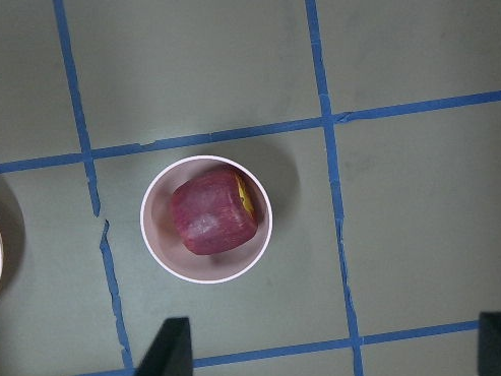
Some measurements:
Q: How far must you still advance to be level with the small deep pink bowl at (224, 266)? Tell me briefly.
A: 0.277 metres from the fingertips.
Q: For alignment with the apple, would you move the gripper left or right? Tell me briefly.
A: Left, that's it.
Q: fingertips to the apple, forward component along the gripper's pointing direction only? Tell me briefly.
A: 0.249 metres or so.
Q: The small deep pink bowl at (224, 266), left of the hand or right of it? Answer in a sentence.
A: It's left for the small deep pink bowl at (224, 266).
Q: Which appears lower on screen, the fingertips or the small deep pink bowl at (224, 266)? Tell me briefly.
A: The fingertips are lower in the image.
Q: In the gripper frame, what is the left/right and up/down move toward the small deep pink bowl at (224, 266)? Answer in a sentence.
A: To center the small deep pink bowl at (224, 266) on the tool axis, the gripper moves 0.083 metres to the left and 0.076 metres down.
